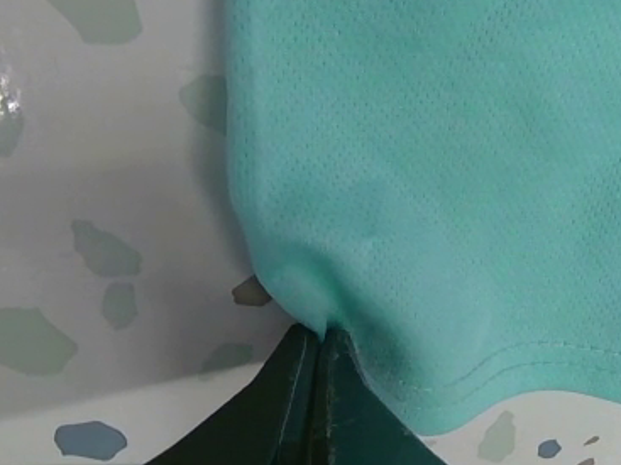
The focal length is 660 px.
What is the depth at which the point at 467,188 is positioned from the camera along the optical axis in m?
0.137

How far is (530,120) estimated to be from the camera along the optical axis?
13.2 centimetres

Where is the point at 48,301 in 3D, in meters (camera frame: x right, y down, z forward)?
(-0.051, 0.013, 0.131)

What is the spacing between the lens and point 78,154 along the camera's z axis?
11.8 centimetres

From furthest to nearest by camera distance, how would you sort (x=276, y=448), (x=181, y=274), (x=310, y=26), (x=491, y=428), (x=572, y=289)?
1. (x=491, y=428)
2. (x=572, y=289)
3. (x=181, y=274)
4. (x=310, y=26)
5. (x=276, y=448)

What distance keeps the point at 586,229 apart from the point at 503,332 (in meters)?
0.032

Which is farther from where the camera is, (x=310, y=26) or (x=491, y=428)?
(x=491, y=428)

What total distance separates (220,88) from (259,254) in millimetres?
33

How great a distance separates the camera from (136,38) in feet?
0.362

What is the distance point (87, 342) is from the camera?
0.138m

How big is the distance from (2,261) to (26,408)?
0.037m

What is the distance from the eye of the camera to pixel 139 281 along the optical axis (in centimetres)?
13.4

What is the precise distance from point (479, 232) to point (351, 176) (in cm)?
3.5

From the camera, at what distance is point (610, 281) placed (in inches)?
6.12

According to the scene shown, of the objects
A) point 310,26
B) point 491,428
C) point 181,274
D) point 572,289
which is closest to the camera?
point 310,26

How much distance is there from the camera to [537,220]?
0.145 metres

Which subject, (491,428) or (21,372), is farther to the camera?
(491,428)

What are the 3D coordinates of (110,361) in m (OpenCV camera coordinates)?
(-0.042, 0.027, 0.142)

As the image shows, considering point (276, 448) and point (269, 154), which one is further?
point (269, 154)

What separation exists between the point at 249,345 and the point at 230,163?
0.047m

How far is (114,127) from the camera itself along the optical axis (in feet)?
0.384

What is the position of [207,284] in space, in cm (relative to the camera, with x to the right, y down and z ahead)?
(-2.1, 1.1, 13.8)
